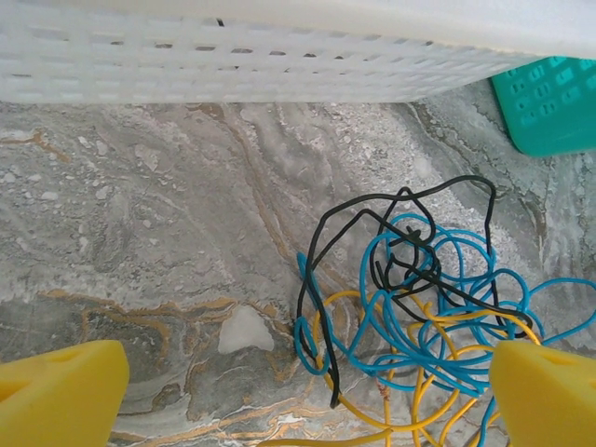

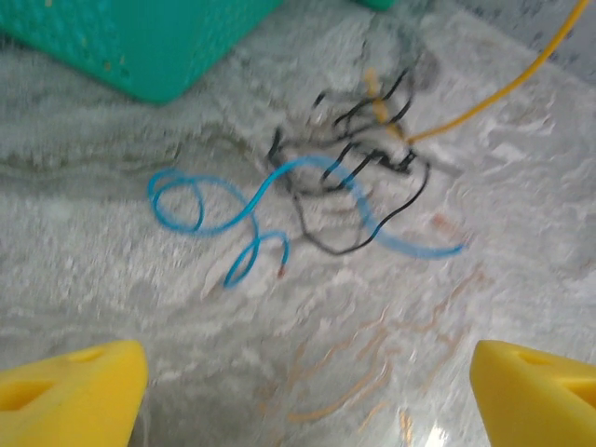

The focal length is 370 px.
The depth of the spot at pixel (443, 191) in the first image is 20 cm.
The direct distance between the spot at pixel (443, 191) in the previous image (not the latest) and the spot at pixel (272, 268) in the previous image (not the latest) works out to 11 cm.
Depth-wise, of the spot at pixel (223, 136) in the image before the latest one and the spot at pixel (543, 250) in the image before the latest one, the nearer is the spot at pixel (223, 136) in the image before the latest one.
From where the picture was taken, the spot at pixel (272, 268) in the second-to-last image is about 15 cm away.
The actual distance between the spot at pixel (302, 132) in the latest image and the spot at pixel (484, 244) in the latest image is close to 13 cm.
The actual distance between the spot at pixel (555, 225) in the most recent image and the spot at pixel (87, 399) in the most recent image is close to 29 cm.
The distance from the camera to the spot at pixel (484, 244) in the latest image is 22 cm.
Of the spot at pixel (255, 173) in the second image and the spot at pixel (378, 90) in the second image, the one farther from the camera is the spot at pixel (378, 90) in the second image.
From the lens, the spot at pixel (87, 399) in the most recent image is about 7 cm away.
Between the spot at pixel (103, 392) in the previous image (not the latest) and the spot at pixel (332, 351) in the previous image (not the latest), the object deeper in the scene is the spot at pixel (332, 351) in the previous image (not the latest).
